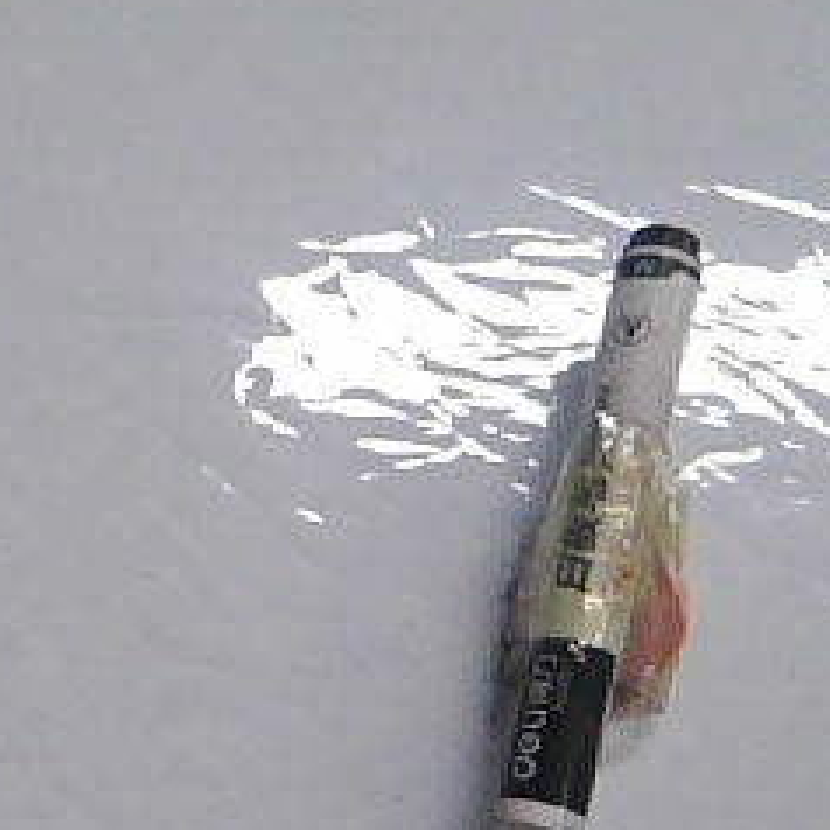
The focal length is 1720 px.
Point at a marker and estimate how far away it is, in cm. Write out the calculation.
Pixel: (586, 555)
Edges: (518, 589), (627, 616)
Span in pixels = sqrt((627 - 518)^2 + (616 - 589)^2) = 112 px
Actual span: about 1.9 cm
Distance from the camera = focal length * actual span / span in pixels = 1720 * 1.9 / 112 = 29.2 cm
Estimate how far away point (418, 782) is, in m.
0.30
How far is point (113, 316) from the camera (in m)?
0.33
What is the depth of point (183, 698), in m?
0.30
